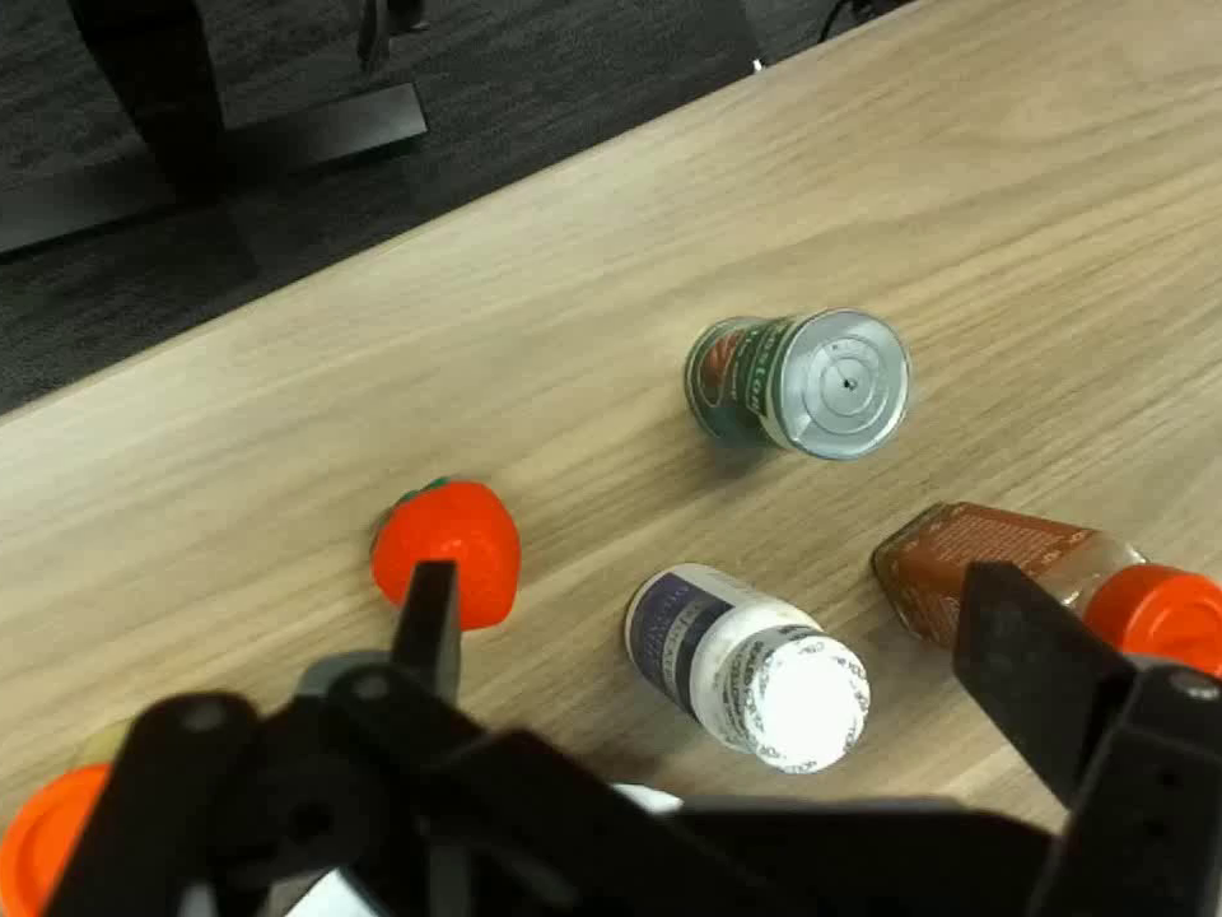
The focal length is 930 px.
1. How much jaw opening does the white cap @ (806, 704) require?
a: 0.060 m b: 0.100 m c: 0.165 m d: 0.036 m
d
2. How far back from the lens is the white cap @ (806, 704)?
a: 0.257 m b: 0.541 m c: 0.122 m
a
